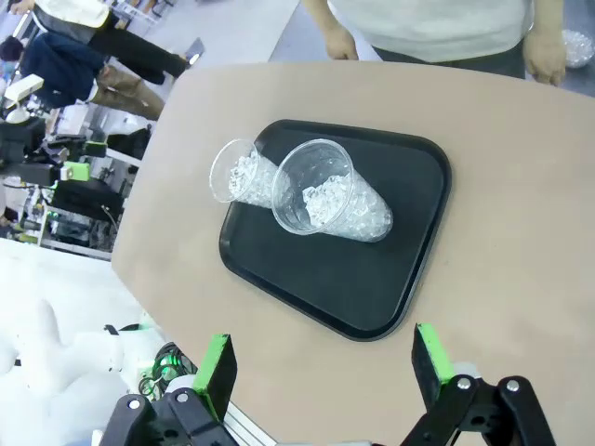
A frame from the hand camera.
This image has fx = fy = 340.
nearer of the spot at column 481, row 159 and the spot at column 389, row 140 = the spot at column 481, row 159
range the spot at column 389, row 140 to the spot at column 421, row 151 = 5.2 centimeters
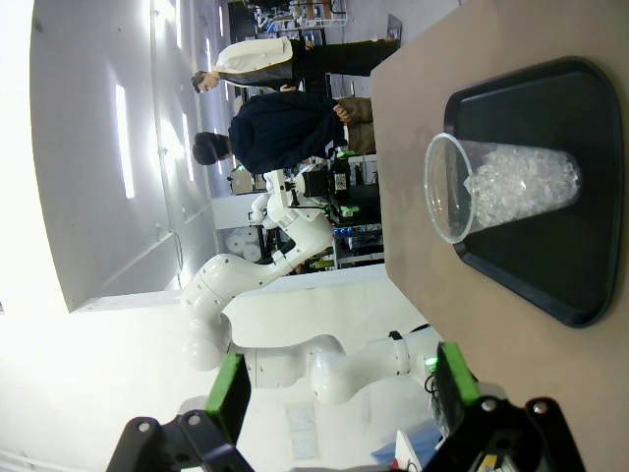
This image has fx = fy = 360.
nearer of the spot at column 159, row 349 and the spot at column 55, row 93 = the spot at column 159, row 349
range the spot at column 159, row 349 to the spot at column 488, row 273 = 123.1 centimeters
